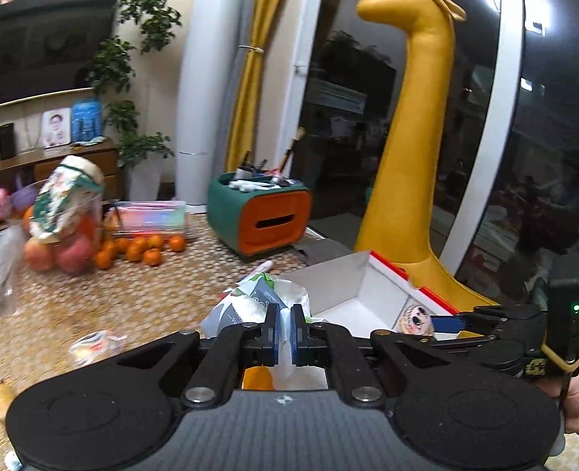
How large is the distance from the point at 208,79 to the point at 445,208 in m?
1.573

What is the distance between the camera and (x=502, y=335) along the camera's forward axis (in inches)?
6.97

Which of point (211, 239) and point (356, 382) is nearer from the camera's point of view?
point (356, 382)

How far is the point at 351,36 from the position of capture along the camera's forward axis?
1.605 metres

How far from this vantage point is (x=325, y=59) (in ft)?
5.203

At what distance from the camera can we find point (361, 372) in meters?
0.067

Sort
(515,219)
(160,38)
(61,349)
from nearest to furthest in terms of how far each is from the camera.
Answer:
1. (61,349)
2. (515,219)
3. (160,38)

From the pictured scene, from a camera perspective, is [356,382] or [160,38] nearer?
[356,382]

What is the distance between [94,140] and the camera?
136.1cm

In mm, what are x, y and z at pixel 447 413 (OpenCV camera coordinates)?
(35, 38, 46)

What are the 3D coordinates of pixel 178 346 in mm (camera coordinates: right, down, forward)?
(-35, 35, 81)

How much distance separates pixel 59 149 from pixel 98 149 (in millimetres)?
314

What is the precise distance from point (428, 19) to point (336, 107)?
149.7cm

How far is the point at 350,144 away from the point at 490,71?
1.359 meters

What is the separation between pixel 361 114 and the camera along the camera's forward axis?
2.070m

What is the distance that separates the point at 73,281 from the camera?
1.375ft

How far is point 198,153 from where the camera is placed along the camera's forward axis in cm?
161.6
